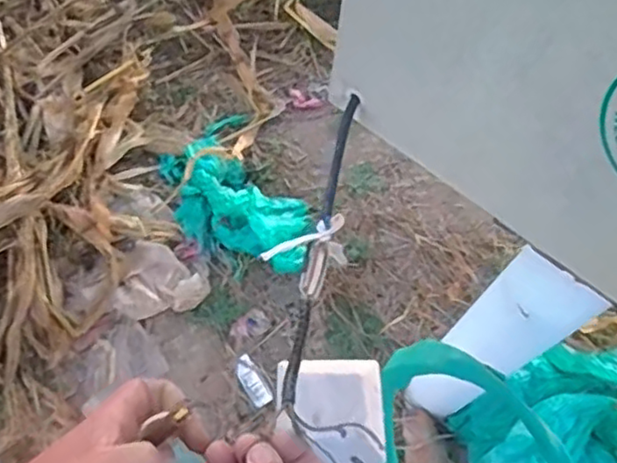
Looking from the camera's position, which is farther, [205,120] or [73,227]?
[205,120]

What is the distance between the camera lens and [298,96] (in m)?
1.434

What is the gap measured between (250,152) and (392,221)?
330 mm

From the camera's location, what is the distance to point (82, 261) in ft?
4.109

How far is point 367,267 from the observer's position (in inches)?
48.39

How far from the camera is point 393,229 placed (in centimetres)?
126.0

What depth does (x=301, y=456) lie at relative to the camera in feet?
1.411

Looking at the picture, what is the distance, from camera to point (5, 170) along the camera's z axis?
126.9cm

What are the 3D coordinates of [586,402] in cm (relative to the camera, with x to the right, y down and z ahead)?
(44.7, 27.5, 105.8)

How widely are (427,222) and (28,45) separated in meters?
0.910

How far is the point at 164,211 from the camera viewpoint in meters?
1.287

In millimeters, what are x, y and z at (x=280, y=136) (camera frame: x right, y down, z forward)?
(-60, -200, 1386)

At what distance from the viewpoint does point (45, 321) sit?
120.0 cm

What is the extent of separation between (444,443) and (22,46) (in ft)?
3.767

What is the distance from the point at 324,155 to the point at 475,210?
0.328m

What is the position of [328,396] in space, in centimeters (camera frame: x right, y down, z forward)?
(1.8, 14.7, 58.4)

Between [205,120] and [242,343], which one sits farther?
[205,120]

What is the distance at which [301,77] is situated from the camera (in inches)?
57.17

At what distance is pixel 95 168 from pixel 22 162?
0.450 feet

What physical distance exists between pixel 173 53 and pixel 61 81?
0.788 feet
